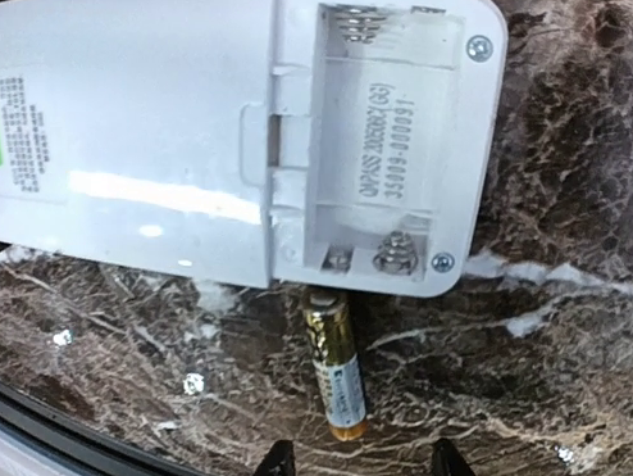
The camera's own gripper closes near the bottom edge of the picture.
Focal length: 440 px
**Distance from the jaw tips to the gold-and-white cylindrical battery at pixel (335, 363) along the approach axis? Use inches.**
0.4 inches

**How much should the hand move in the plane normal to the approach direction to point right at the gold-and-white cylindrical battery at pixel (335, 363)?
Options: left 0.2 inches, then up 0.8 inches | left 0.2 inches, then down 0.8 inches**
left 0.2 inches, then up 0.8 inches

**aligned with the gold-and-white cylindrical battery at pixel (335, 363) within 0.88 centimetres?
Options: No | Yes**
No

